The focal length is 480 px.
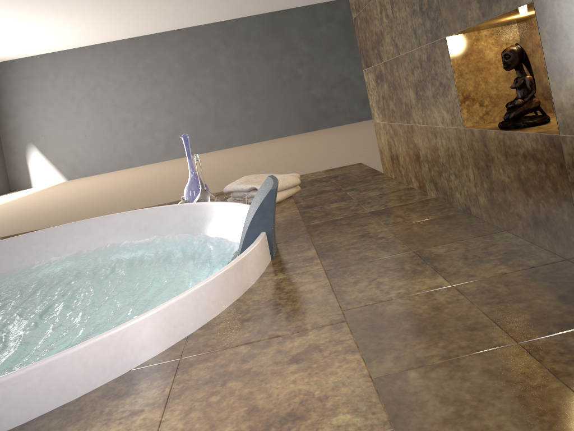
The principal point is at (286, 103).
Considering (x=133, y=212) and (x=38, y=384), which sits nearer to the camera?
(x=38, y=384)

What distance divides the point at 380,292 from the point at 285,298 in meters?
0.36

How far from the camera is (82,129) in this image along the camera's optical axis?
9.40 m

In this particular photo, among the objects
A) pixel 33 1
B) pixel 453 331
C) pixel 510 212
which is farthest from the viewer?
pixel 33 1

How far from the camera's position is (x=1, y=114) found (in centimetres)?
931

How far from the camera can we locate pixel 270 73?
965cm

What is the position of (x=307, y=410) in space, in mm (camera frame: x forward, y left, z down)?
(711, -30, 450)

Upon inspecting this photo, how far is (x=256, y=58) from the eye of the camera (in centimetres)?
964

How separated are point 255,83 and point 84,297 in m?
8.11

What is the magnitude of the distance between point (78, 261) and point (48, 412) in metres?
1.37

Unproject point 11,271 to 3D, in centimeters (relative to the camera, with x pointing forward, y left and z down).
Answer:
(219, 124, 76)

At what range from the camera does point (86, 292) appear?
5.35 ft

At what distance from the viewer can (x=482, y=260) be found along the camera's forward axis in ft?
4.78

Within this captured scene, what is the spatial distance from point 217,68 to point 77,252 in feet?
24.4

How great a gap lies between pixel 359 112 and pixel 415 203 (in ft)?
24.6

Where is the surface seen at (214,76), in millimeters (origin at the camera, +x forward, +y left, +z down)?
(9582, 1425, -551)

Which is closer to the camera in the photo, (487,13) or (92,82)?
(487,13)

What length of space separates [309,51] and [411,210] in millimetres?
7676

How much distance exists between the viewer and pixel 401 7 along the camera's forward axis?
229cm

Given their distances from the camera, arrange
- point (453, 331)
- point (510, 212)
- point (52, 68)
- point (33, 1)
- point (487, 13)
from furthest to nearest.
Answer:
point (52, 68) → point (33, 1) → point (510, 212) → point (487, 13) → point (453, 331)

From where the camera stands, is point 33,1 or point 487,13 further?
point 33,1

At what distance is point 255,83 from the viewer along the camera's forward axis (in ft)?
31.6

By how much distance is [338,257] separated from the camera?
1745 millimetres
